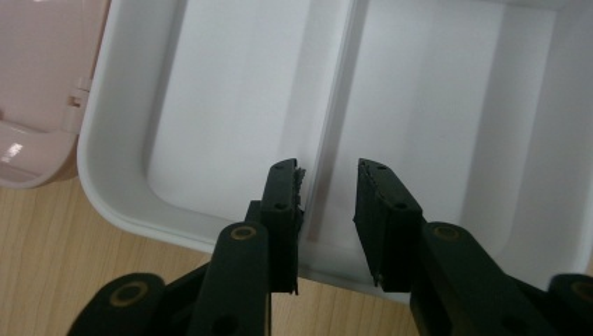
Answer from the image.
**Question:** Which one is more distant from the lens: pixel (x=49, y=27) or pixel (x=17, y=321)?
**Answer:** pixel (x=17, y=321)

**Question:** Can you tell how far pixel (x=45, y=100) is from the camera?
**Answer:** roughly 14.9 centimetres

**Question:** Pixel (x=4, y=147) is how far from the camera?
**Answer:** roughly 13.6 centimetres

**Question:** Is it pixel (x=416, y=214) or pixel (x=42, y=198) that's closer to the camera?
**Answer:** pixel (x=416, y=214)

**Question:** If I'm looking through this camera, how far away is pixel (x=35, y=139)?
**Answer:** roughly 13.5 centimetres

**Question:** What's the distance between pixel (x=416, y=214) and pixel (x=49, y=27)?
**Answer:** roughly 19.3 centimetres

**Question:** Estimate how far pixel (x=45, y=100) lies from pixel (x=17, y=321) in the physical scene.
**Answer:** roughly 20.8 centimetres

